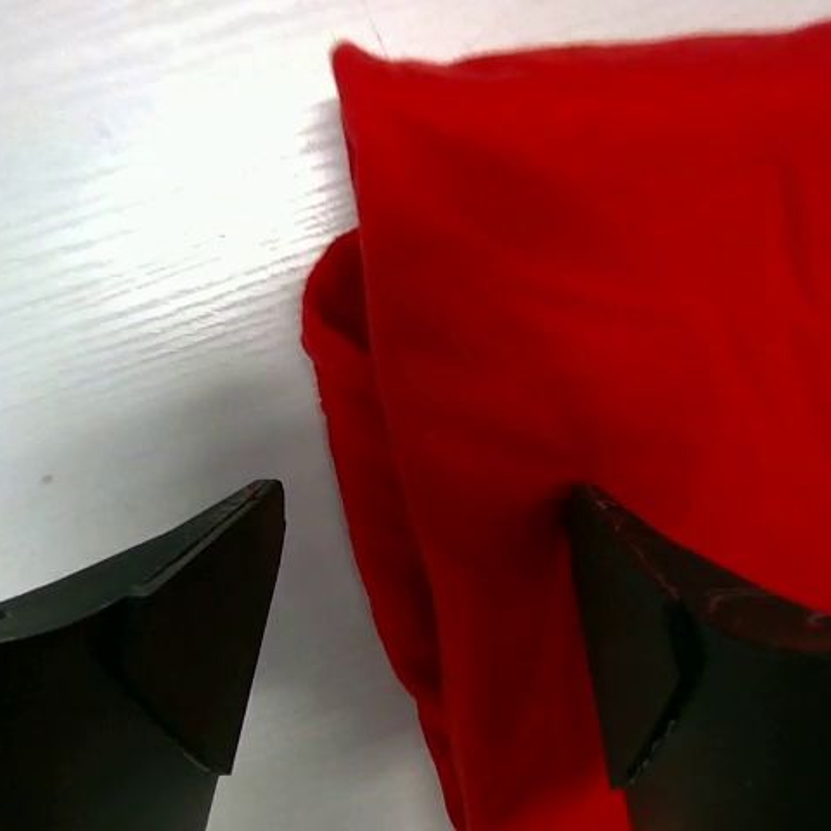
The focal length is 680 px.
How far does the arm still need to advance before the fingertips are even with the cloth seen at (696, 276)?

around 3.8cm

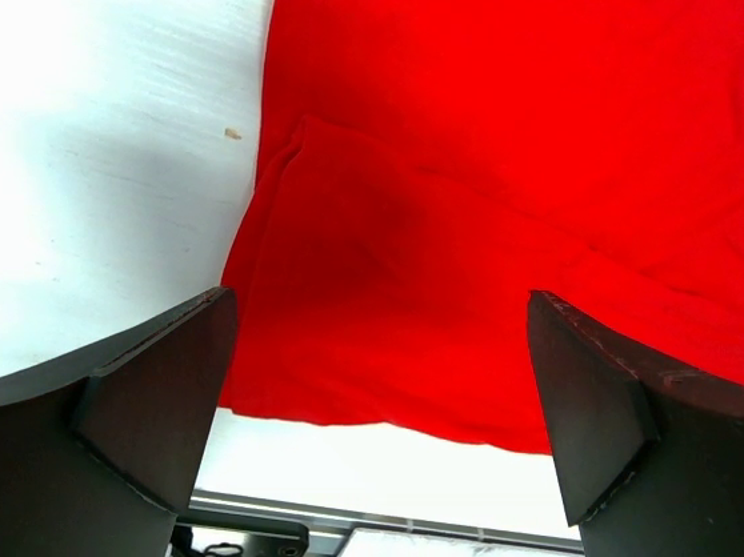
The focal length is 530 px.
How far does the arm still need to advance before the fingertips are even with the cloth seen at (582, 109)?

around 9.2cm

